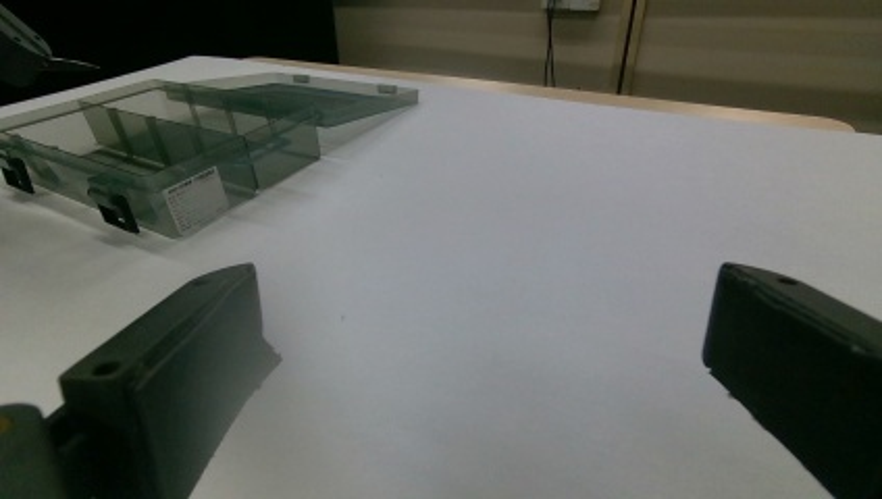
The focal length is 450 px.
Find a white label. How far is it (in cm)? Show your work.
Pixel: (196, 202)
Opposite edges: (170, 215), (220, 190)
Size in pixels = √((220 − 170)² + (215 − 190)²) = 56 px
Real size ≈ 3.1 cm
Depth = focal length × real size / size in pixels = 450 × 3.1 / 56 = 24.9 cm
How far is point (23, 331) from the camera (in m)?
0.203
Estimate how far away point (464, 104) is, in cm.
42.3
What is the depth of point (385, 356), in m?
0.182
